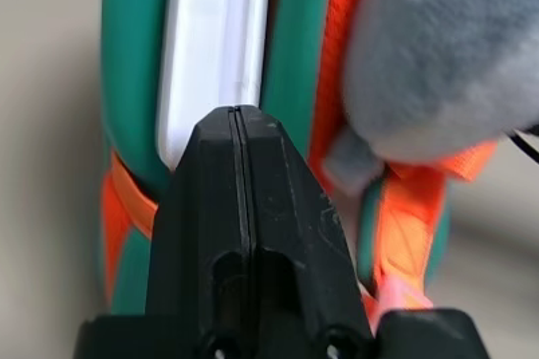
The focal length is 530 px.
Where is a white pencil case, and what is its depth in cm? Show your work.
Position in the image: (219, 23)
Endpoints: (165, 28), (265, 38)
Size in pixels = √((265 − 165)² + (38 − 28)²) = 100 px
Actual size ≈ 3.0 cm
Depth = focal length × actual size / size in pixels = 530 × 3.0 / 100 = 15.9 cm
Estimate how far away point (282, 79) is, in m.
0.163
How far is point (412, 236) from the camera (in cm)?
20.2
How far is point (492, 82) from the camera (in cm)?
13.5
